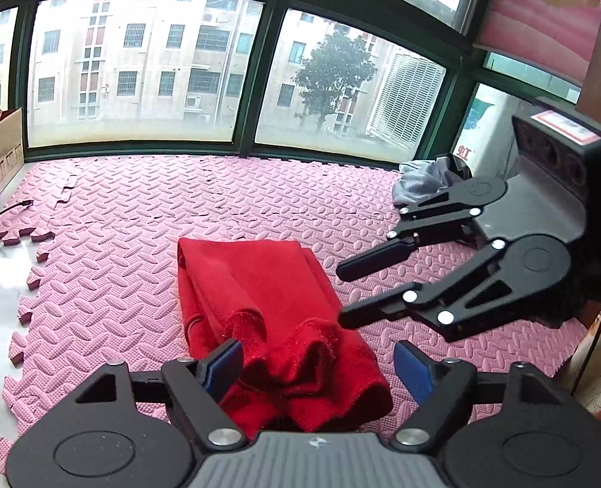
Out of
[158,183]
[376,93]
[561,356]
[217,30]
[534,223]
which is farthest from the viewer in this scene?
[376,93]

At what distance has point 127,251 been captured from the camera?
0.374 m

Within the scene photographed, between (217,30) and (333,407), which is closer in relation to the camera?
(333,407)

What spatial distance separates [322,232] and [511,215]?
36.5 centimetres

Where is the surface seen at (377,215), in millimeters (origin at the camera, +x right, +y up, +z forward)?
(156, 60, 643)

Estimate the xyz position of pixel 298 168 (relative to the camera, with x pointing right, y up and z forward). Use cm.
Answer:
(-0.5, 18.5, 76.8)

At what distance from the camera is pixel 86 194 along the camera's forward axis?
1.533 feet

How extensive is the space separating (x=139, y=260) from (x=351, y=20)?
2.398 feet

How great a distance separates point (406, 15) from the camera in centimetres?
67.7

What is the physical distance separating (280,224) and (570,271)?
0.431m

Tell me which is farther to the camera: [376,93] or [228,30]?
[376,93]

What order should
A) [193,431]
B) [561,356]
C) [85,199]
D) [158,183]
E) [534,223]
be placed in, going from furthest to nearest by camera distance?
[158,183]
[85,199]
[561,356]
[534,223]
[193,431]

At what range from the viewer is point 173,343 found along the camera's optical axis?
10.90 inches

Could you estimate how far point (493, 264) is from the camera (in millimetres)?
160

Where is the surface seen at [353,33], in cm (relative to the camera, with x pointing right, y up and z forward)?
(12.9, 56.4, 71.3)

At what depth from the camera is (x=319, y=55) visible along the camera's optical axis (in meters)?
0.729

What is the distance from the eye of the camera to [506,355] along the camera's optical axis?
35.2 centimetres

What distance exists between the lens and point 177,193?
0.530m

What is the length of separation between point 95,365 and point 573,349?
68.8 centimetres

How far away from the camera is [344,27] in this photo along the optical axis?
697mm

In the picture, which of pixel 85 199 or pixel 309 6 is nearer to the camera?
pixel 85 199

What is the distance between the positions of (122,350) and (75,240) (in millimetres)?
213

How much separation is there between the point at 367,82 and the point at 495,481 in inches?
37.26
